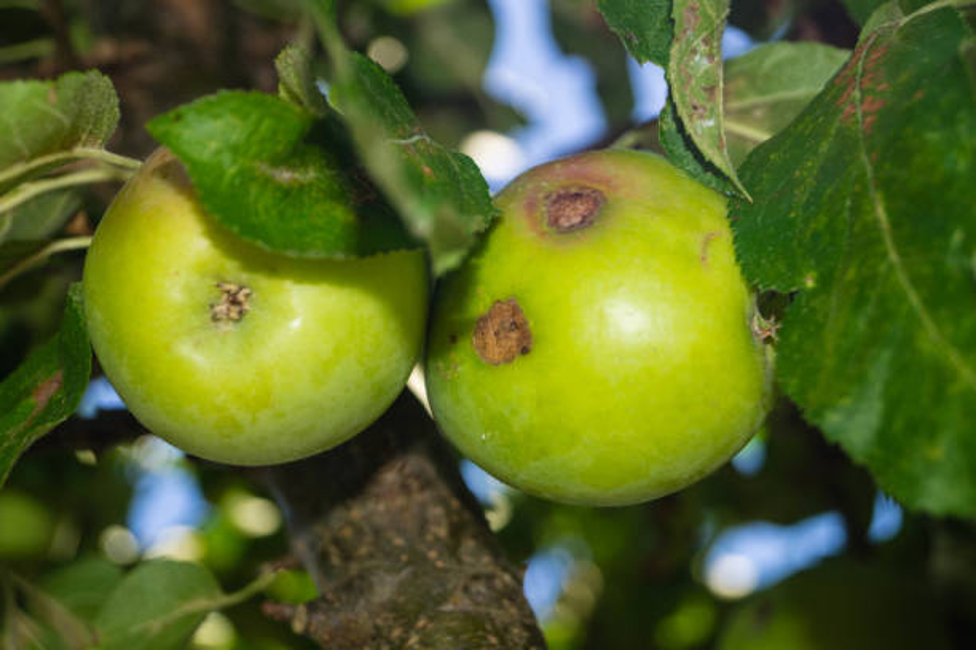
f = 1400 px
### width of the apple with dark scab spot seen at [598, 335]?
About 6.8 centimetres

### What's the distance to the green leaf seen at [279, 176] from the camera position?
About 24.8 centimetres

